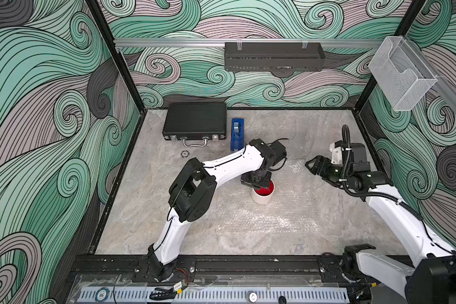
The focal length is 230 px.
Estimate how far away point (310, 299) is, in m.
0.705
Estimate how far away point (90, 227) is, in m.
0.858
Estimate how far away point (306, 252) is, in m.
0.788
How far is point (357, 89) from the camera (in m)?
1.187
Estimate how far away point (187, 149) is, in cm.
107.2
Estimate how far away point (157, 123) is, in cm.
117.7
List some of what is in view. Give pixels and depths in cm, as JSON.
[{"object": "white slotted cable duct", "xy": [185, 295], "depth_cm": 70.8}]
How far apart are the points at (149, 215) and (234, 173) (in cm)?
48.7
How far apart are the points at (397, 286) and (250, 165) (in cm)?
41.6
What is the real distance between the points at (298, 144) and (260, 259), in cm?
52.4
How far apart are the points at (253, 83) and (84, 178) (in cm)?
82.8
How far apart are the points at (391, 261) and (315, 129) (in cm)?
67.7
